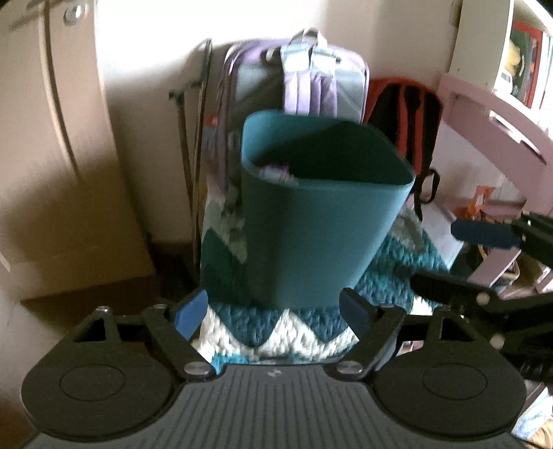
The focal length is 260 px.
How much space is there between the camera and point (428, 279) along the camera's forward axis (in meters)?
0.121

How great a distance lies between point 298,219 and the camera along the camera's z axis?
0.920 ft

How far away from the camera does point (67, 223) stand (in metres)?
0.629

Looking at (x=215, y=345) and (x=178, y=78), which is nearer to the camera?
(x=215, y=345)

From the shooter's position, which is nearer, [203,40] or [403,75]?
[203,40]

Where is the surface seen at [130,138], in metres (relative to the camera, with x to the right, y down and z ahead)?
(-0.407, -0.264, 0.634)

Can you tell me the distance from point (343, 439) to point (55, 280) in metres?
1.150

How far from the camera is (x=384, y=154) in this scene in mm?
360

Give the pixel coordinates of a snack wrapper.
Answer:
(277,172)

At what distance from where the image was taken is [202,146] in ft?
2.006

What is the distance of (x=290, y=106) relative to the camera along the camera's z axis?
1.355 ft

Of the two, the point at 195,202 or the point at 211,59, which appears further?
the point at 195,202

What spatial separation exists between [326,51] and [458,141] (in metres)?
0.713

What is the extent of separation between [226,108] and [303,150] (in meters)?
0.167

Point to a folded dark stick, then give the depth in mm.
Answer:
(193,155), 643 mm

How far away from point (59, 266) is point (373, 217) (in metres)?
1.022

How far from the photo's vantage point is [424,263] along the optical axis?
55.6cm

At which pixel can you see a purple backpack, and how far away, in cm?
(304,79), 40.3 cm

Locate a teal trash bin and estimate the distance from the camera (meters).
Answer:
(321, 220), 0.282 meters

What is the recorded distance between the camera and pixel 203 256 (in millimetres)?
551

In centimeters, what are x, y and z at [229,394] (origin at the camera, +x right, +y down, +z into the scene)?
(-0.9, 3.6, 4.7)
